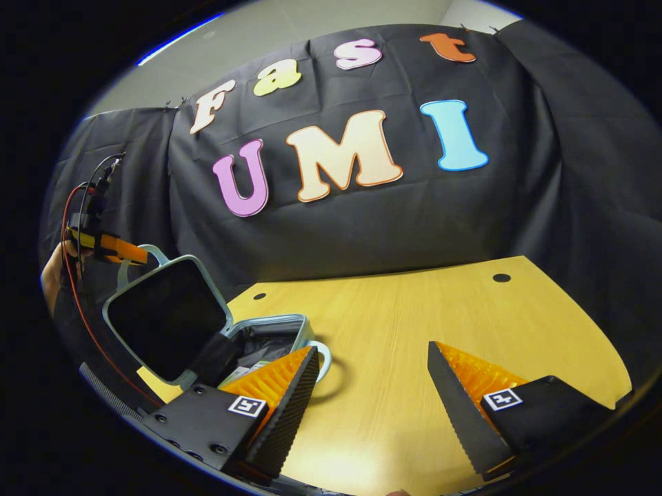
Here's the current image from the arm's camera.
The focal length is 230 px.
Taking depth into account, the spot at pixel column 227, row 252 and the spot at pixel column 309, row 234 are 43.0 centimeters apart.
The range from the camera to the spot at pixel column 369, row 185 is 67.3 centimeters.
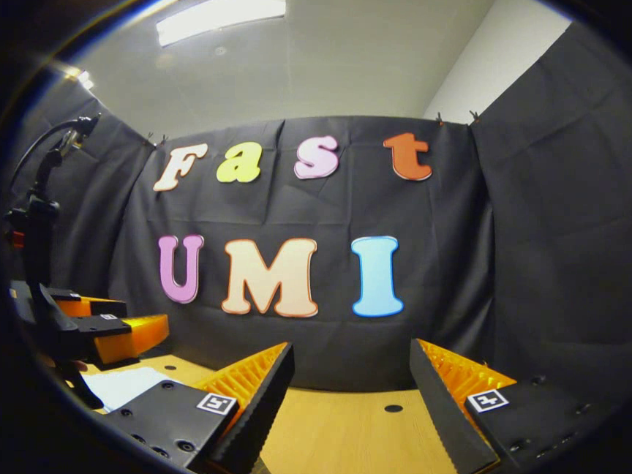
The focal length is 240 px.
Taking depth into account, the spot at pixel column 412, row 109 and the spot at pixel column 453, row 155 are 199.7 centimeters apart.
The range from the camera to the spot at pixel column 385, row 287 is 72.9 centimeters.
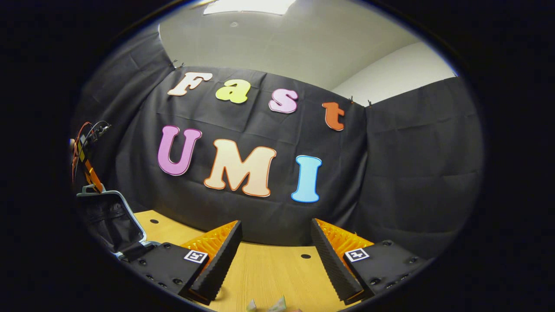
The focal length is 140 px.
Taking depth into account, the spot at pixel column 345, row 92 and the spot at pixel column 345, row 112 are 137.2 centimeters apart.
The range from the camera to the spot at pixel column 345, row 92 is 192.5 centimeters.
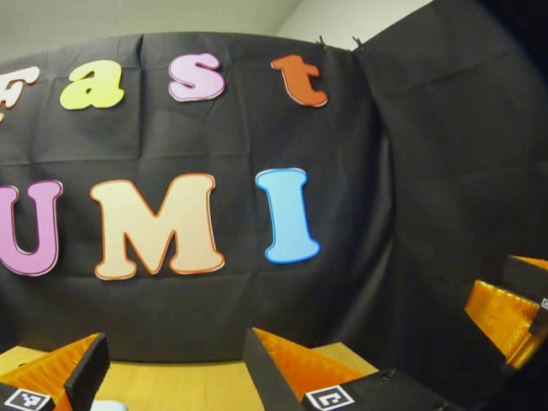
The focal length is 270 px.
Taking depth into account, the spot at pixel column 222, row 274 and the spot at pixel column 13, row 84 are 101.9 centimeters apart.
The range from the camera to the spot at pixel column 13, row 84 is 50.3 centimeters.
